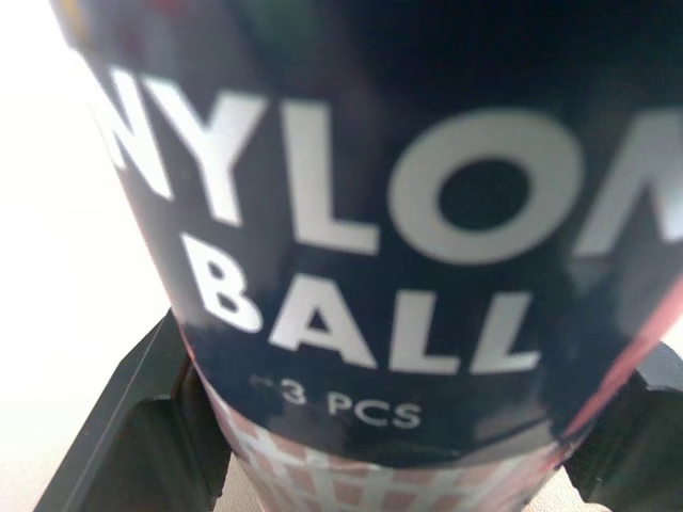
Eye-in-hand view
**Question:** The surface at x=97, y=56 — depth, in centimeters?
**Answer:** 3.8 centimeters

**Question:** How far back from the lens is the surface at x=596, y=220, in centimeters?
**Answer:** 3.6 centimeters

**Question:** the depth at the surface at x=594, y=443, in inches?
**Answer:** 2.5 inches

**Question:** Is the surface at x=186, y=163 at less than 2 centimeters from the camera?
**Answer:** No

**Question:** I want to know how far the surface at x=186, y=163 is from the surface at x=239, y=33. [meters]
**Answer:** 0.014 meters

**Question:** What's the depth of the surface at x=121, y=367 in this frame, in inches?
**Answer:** 2.4 inches

